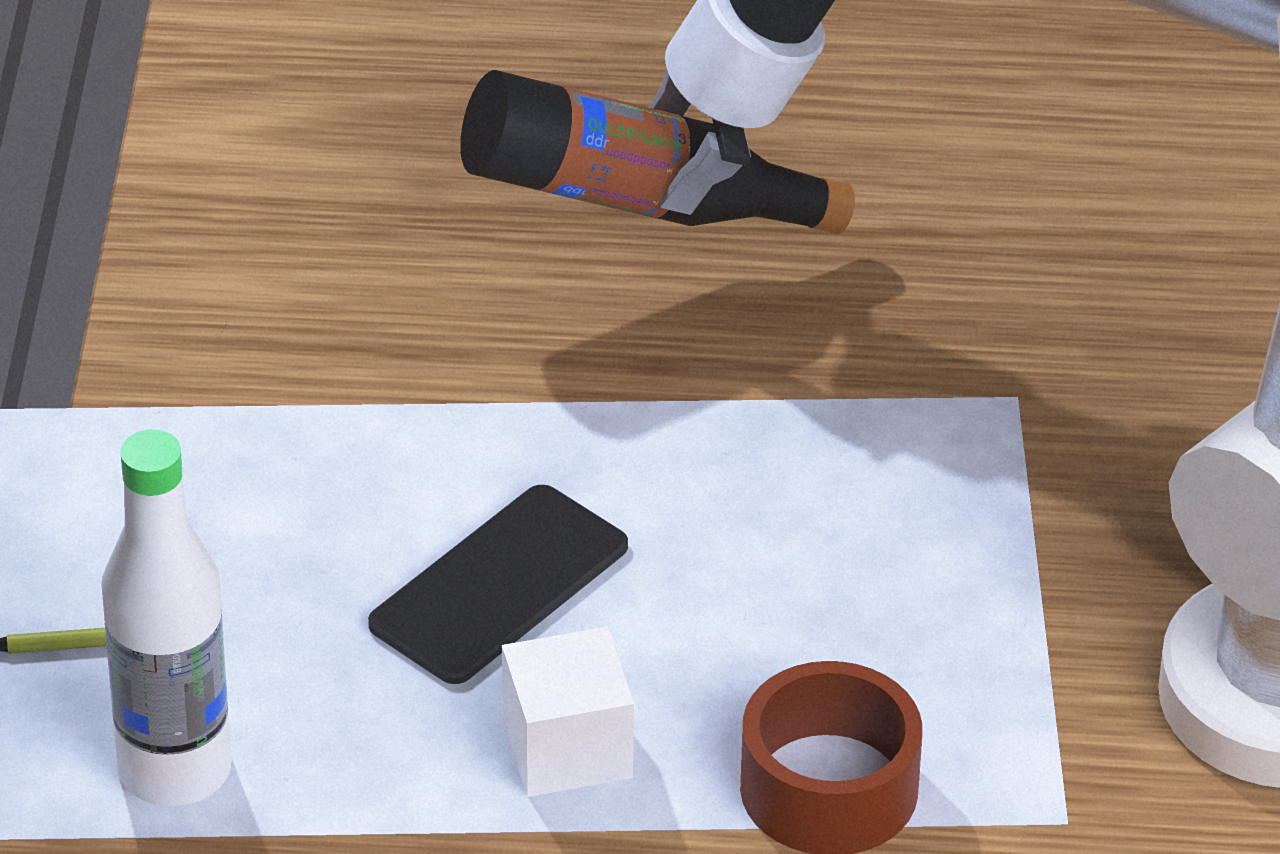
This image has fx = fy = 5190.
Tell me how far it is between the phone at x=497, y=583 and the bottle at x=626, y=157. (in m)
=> 0.26
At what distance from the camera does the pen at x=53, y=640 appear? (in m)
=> 2.79
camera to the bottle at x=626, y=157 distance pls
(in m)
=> 2.91
